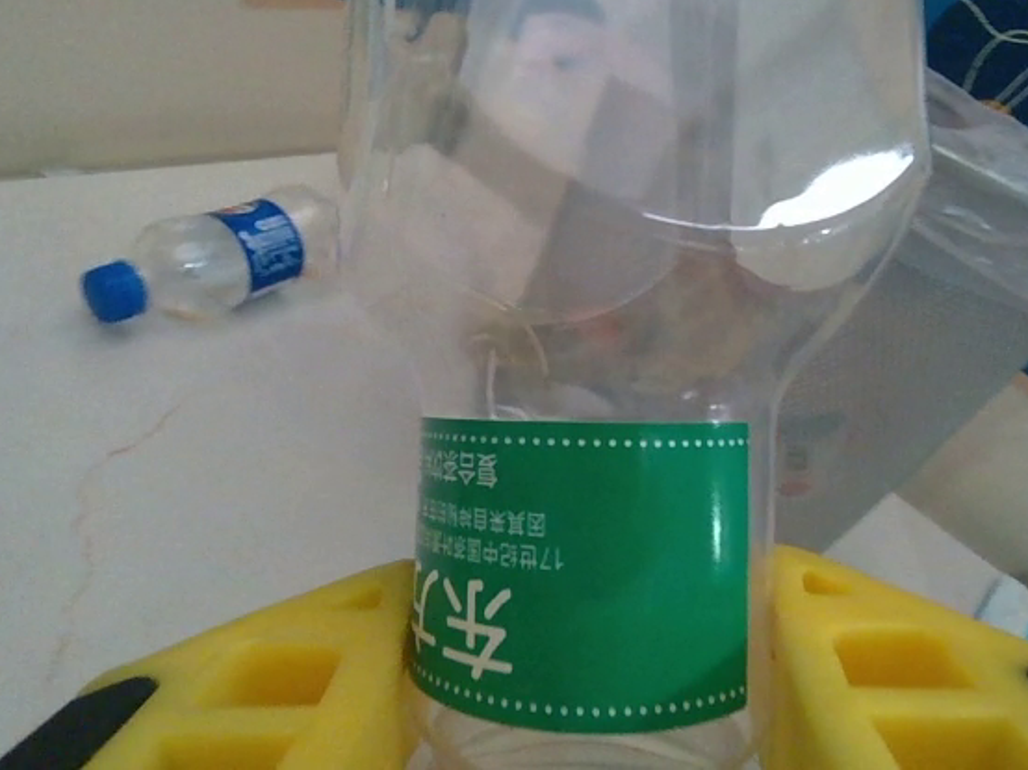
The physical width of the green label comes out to 1.3 inches.
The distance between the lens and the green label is 2.5 inches.
